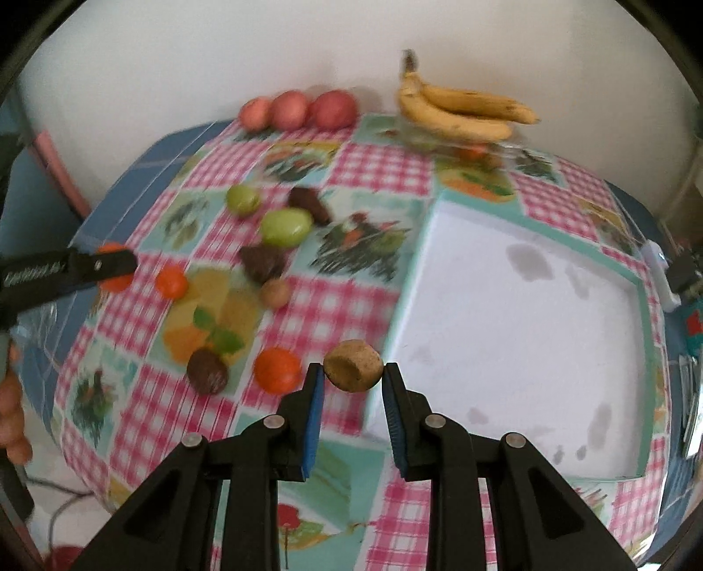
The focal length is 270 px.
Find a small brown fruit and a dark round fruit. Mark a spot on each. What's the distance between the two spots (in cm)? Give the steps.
Small brown fruit: pixel (353, 365), depth: about 11.1 cm
Dark round fruit: pixel (208, 371), depth: about 17.8 cm
Offset across the image: about 11.1 cm
Depth offset = 17.8 - 11.1 = 6.7 cm
Total distance = sqrt(offset across the image^2 + depth offset^2) = sqrt(11.1^2 + 6.7^2) = 13.0 cm
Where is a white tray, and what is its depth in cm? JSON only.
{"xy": [519, 325], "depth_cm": 20.2}
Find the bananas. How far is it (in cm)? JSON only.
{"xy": [462, 110], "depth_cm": 28.4}
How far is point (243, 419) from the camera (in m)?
0.184
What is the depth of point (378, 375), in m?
0.113
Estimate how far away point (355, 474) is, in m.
0.162
